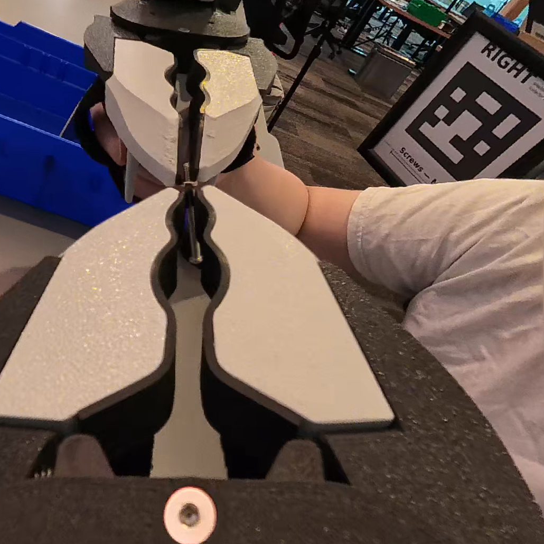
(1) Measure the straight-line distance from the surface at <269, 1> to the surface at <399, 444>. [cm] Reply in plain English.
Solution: I'd say 235.7cm.
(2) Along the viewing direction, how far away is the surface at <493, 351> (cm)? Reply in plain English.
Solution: The camera is 40.7cm from the surface at <493, 351>.
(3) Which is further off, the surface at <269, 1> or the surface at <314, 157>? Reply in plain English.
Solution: I think the surface at <314, 157>.
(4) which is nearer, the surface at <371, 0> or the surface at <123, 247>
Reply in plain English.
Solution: It looks like the surface at <123, 247> is nearer.
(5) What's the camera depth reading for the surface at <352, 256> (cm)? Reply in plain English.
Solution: About 47.9cm from the camera.
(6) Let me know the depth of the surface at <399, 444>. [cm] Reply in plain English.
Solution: That's 6.9cm.
